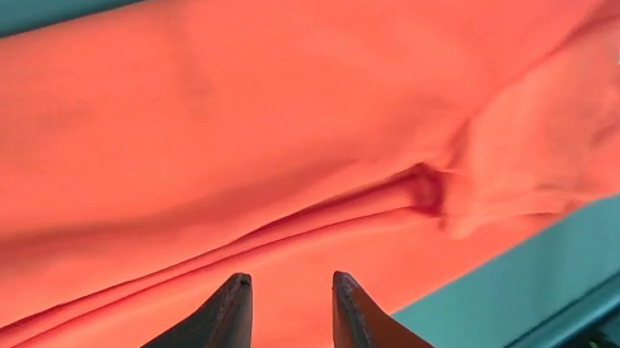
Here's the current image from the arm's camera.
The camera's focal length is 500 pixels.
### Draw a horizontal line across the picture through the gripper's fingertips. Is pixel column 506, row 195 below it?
No.

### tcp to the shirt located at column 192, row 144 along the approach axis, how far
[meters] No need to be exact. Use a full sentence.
The fingertips would come level with the shirt located at column 192, row 144 after a forward move of 0.08 metres.

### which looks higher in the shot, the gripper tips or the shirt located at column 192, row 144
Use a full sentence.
In the shot, the shirt located at column 192, row 144 appears higher than the gripper tips.

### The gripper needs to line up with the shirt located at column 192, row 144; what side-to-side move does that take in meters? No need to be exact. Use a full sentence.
The horizontal offset in the image from the tool tip to the shirt located at column 192, row 144 is 0.04 metres to the left.

